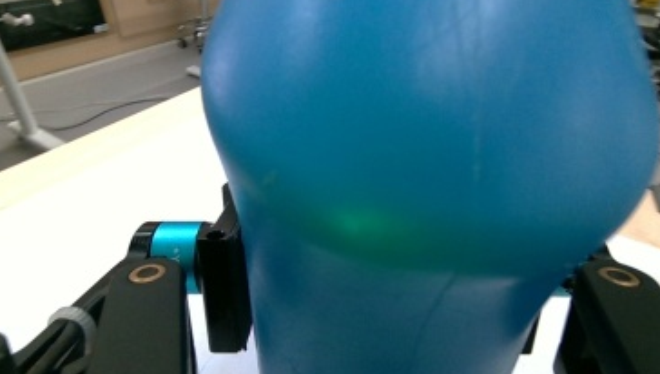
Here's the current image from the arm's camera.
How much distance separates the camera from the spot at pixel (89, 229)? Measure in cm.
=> Its depth is about 26.5 cm.
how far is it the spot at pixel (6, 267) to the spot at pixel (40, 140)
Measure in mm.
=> About 1324 mm apart.
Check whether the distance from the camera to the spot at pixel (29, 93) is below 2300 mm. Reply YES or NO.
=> YES.
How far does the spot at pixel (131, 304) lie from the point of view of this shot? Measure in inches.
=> About 2.5 in from the camera.
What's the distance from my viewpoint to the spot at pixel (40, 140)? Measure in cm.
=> About 129.0 cm from the camera.
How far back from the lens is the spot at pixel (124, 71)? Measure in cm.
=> I'd say 175.3 cm.
